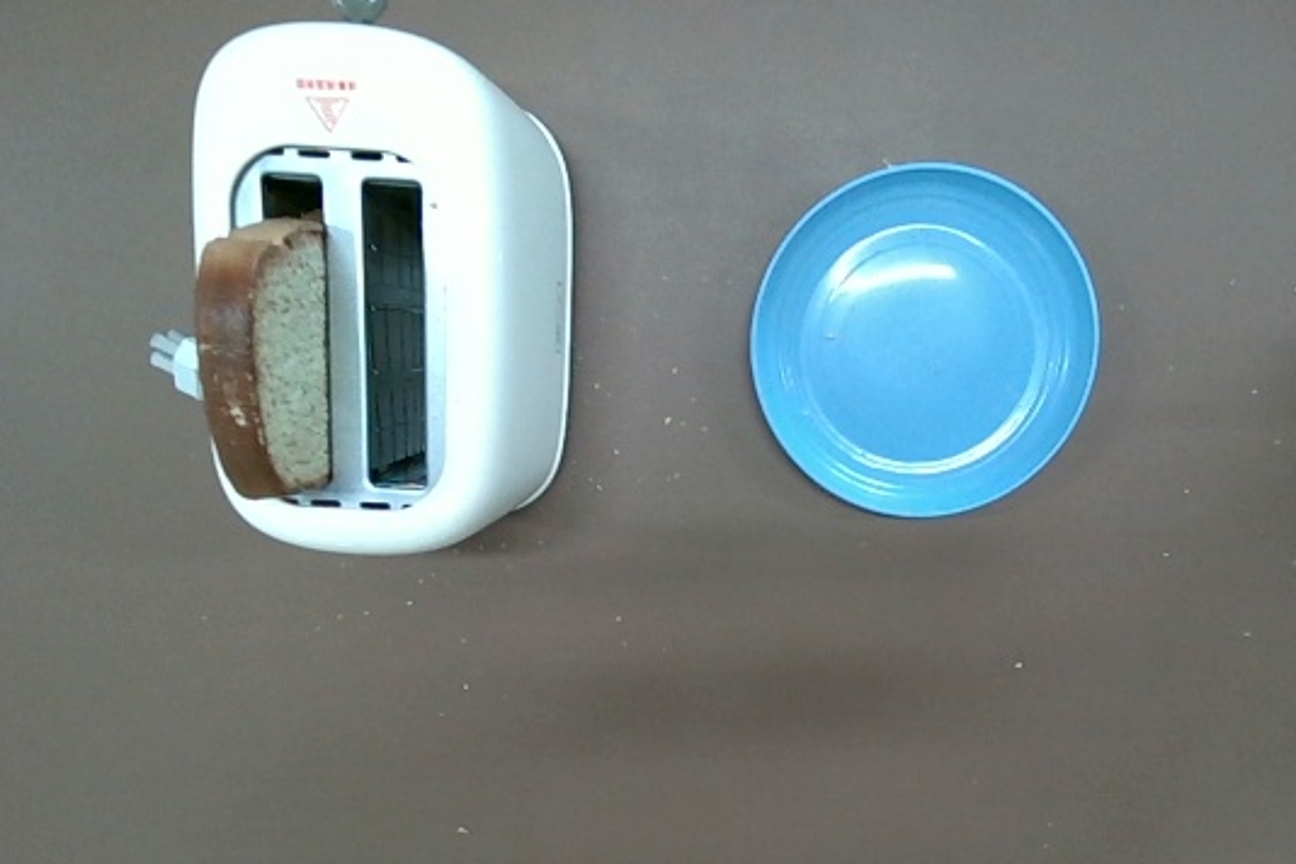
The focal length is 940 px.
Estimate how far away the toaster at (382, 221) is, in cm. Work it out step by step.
Physical span ≈ 21.5 cm
Opposite edges: (382, 27), (382, 552)
Apparent span = 552 - 27 = 525 px
Distance from the camera = focal length × physical span / apparent span = 940 × 21.5 / 525 = 38.5 cm
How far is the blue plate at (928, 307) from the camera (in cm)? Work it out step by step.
Physical span ≈ 19.7 cm
Opposite edges: (924, 163), (924, 515)
Apparent span = 515 - 163 = 352 px
Distance from the camera = focal length × physical span / apparent span = 940 × 19.7 / 352 = 52.6 cm
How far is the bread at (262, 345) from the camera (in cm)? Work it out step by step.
Physical span ≈ 10.0 cm
Opposite edges: (259, 225), (267, 496)
Apparent span = √((267 - 259)² + (496 - 225)²) = 271 px
Distance from the camera = focal length × physical span / apparent span = 940 × 10.0 / 271 = 34.7 cm
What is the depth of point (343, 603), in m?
0.586
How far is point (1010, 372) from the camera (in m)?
0.551
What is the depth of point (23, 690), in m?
0.595
